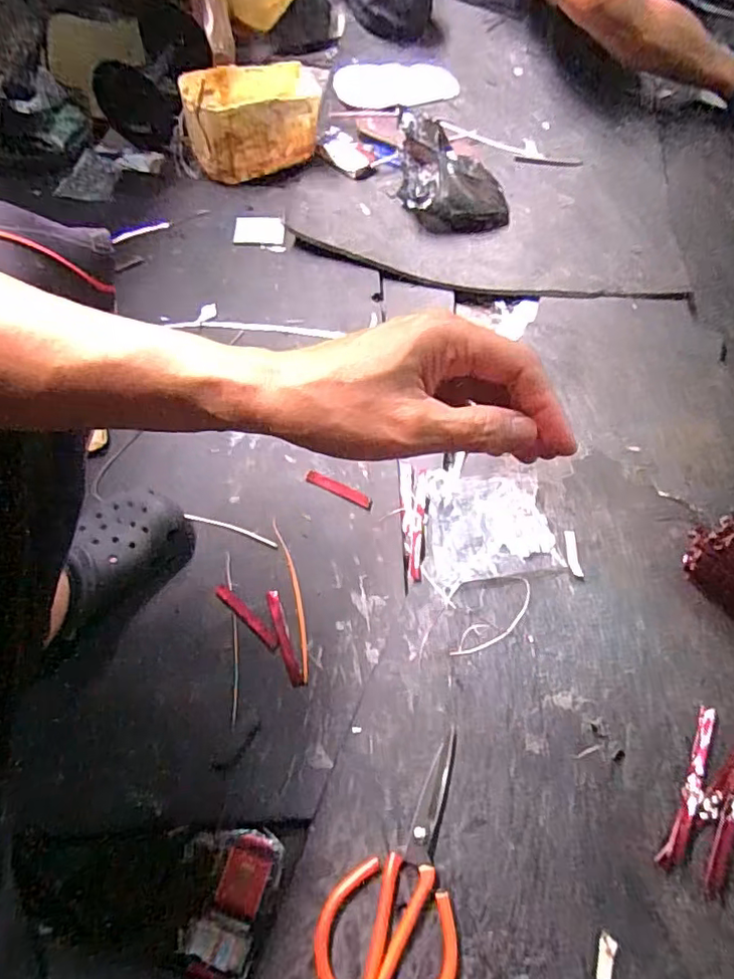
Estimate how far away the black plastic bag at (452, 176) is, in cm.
93.1
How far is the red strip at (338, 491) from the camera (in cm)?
67.7
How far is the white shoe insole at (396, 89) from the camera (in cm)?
109.7
